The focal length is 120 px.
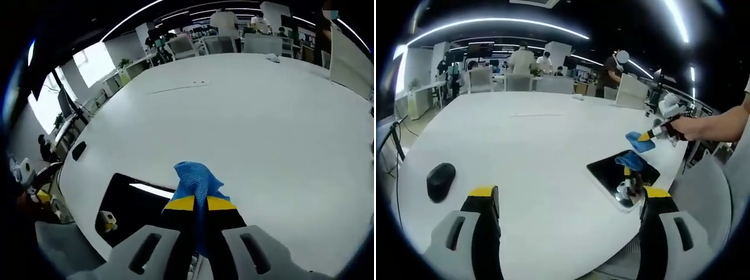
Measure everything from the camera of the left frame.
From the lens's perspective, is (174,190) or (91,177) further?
(91,177)

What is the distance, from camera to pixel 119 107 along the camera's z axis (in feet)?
1.708

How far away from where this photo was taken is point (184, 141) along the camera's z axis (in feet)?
0.839

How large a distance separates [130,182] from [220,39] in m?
1.808

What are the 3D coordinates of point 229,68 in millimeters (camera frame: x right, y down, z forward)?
(174, -351, 492)

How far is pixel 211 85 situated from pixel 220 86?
3.2 cm

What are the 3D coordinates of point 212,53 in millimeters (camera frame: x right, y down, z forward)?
(277, -1249, 1386)

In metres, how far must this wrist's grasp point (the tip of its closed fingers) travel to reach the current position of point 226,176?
0.069

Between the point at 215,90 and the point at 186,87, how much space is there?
0.128 meters

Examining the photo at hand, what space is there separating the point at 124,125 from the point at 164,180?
0.934 ft

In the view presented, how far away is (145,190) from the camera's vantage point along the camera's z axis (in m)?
0.196

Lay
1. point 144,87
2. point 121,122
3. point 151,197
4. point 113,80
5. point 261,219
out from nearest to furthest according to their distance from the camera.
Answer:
point 261,219 < point 151,197 < point 121,122 < point 144,87 < point 113,80

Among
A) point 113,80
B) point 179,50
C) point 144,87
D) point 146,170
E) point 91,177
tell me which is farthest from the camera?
point 113,80

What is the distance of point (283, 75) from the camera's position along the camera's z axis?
36.7 centimetres

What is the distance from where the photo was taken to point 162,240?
0.047 meters

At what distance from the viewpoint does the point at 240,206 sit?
0.147 meters

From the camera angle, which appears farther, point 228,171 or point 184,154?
point 184,154

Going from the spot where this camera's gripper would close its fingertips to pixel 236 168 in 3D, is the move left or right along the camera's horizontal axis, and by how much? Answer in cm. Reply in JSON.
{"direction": "right", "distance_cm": 5.8}

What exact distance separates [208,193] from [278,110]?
271 mm

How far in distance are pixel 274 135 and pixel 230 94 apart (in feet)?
0.618

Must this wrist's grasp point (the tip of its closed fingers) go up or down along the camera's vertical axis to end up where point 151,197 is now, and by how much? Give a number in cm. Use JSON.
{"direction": "down", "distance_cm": 3.8}

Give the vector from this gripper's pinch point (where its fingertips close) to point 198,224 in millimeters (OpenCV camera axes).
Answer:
(-7, 10, -46)

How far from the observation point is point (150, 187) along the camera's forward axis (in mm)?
197

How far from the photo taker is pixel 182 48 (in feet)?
5.188

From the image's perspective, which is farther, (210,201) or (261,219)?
(261,219)

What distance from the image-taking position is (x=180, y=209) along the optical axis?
8.0 centimetres

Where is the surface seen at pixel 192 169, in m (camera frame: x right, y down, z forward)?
(-0.001, 0.025, 0.111)
